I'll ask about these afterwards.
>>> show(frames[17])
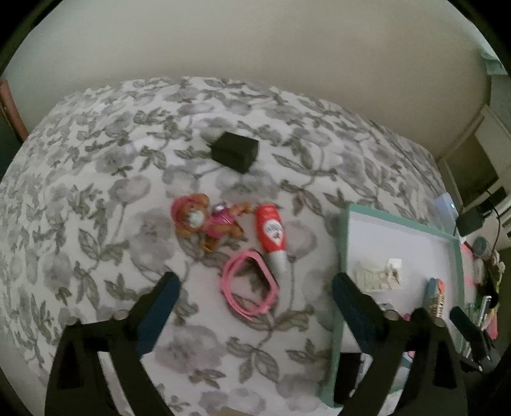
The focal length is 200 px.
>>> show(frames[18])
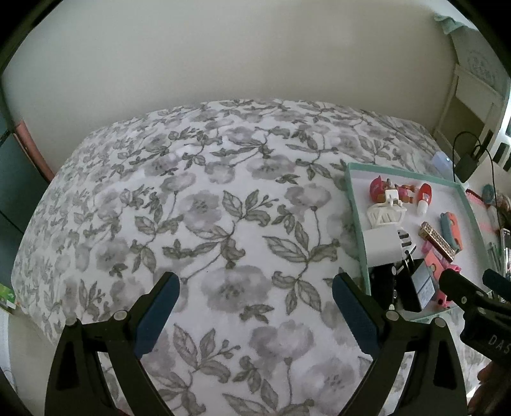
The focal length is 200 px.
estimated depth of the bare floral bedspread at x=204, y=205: 28.5 cm
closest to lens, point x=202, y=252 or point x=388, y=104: Point x=202, y=252
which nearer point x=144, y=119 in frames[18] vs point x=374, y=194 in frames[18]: Point x=374, y=194 in frames[18]
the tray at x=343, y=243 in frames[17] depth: 20.2 cm
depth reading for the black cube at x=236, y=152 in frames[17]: 22.9 cm
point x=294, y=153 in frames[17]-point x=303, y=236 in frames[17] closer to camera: Point x=303, y=236 in frames[17]
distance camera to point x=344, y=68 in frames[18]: 37.8 cm
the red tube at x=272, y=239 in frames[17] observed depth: 19.8 cm
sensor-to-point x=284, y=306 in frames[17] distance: 18.8 cm
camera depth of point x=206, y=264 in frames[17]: 19.7 cm
